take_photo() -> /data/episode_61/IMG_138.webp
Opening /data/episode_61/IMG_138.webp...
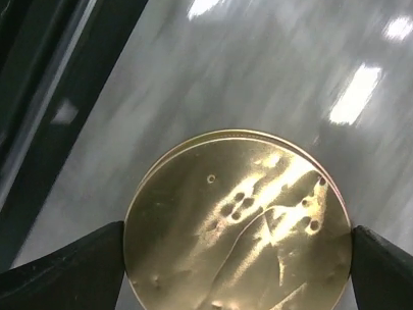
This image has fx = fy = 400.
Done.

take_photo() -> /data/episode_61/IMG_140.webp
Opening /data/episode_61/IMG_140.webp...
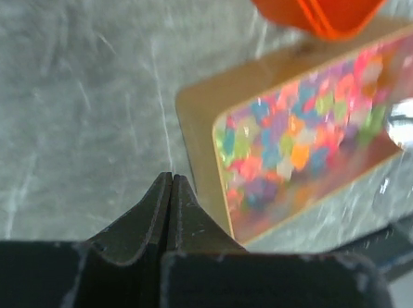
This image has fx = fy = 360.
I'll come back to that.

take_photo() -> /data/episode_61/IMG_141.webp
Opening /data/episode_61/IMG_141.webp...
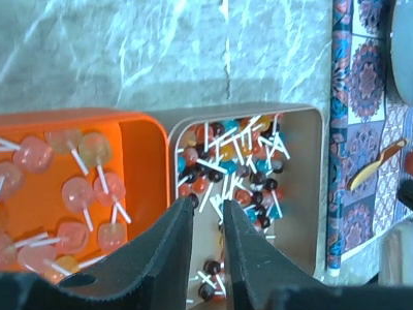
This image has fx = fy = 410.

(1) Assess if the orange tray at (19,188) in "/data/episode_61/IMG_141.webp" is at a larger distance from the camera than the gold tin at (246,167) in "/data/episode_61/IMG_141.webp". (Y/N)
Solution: N
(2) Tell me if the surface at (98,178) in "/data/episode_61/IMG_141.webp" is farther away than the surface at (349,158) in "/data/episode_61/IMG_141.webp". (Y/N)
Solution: N
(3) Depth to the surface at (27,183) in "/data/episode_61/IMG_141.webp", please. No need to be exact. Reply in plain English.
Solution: 256 mm from the camera.
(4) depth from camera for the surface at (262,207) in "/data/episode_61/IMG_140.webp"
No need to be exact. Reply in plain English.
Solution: Looks like 322 mm.
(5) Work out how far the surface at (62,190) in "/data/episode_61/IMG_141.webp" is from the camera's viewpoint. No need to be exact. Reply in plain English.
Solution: 272 mm or so.
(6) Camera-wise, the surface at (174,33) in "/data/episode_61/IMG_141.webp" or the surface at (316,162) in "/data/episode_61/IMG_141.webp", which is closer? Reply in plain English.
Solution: That's the surface at (174,33) in "/data/episode_61/IMG_141.webp".
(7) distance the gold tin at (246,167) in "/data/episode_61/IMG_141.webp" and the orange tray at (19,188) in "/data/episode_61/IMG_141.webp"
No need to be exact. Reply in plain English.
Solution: They're about 201 mm apart.
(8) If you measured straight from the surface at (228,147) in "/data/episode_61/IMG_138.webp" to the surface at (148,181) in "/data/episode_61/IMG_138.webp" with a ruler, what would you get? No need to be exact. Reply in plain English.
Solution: My estimate is 30 mm.
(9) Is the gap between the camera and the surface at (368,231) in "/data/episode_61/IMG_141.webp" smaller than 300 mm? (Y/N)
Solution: N
